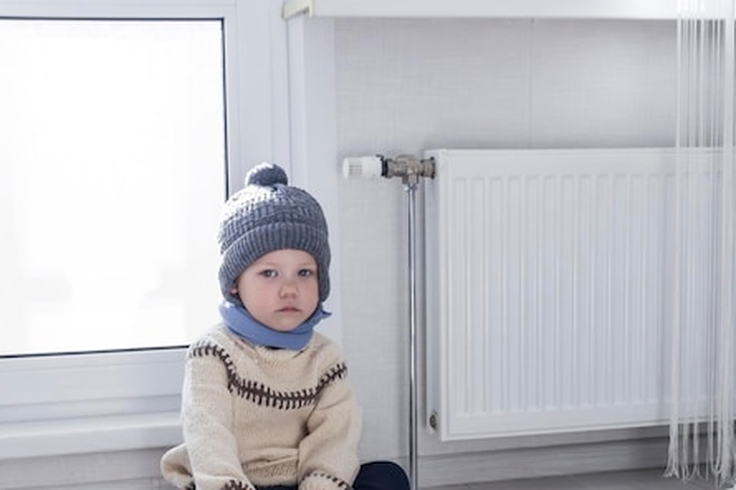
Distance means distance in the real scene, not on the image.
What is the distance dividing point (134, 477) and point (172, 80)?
2.36 ft

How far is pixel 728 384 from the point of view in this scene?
86.3 inches

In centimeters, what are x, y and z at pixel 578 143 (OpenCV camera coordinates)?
(40, -19, 228)

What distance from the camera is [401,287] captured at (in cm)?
220

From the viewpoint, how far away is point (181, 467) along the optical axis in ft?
6.25

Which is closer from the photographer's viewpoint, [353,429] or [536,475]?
[353,429]

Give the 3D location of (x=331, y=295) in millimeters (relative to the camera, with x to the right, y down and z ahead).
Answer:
(-66, 92, 2154)

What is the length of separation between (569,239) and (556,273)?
0.07m

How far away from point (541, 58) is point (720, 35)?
0.32 metres

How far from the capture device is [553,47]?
226 centimetres

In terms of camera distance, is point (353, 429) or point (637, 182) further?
point (637, 182)

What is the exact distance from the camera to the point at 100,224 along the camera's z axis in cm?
216

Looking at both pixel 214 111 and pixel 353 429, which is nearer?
pixel 353 429

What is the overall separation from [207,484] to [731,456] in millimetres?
1073

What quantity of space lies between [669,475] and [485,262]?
1.87 feet

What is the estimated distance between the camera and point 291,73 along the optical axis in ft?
7.10

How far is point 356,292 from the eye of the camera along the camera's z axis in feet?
7.14

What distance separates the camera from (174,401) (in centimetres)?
217

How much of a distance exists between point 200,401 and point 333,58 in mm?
703

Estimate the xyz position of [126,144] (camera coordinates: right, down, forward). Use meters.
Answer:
(-0.44, -0.18, 2.16)

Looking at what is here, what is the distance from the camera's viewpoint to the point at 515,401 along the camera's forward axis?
7.06 feet
